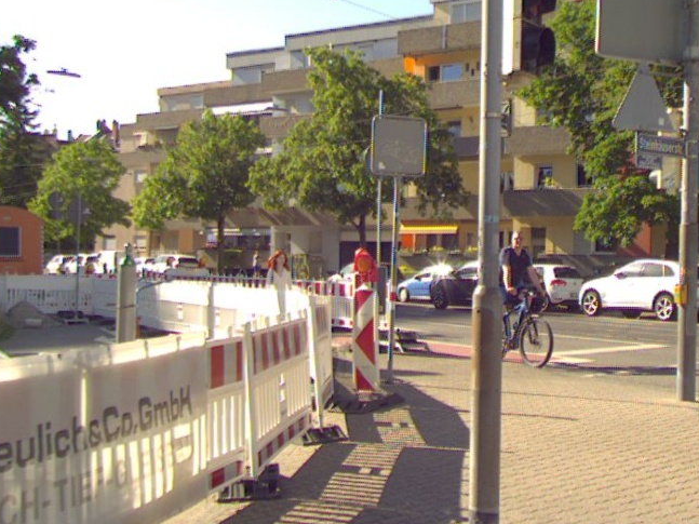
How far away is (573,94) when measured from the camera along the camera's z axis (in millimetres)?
42769

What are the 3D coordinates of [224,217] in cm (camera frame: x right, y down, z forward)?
(-741, -254, 6437)

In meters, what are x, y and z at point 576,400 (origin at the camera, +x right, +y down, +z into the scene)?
(2.30, 1.35, 10.76)

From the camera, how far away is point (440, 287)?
33.1 metres

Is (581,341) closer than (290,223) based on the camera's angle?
Yes

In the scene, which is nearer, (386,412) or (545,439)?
(545,439)

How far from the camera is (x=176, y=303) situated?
68.1 feet

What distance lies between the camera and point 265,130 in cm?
6849

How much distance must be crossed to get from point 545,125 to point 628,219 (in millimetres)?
10396

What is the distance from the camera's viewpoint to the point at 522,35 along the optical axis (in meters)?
5.58

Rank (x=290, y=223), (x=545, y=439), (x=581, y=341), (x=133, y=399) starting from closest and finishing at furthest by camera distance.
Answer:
(x=133, y=399), (x=545, y=439), (x=581, y=341), (x=290, y=223)

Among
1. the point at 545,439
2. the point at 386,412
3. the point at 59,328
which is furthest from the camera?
the point at 59,328

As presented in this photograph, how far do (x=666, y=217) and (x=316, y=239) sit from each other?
90.5ft

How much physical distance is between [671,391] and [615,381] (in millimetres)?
1045

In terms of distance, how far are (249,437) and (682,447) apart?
3.42 meters

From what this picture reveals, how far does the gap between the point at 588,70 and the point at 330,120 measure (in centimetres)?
1176

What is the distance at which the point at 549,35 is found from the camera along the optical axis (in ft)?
18.6

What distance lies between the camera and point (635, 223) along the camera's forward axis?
37008 millimetres

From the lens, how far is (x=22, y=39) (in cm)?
3098

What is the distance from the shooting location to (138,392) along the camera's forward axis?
563 cm

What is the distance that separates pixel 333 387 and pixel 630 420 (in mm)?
2946

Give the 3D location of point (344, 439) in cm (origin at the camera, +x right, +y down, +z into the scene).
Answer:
(-4, 143, 901)

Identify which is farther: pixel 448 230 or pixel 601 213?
pixel 448 230
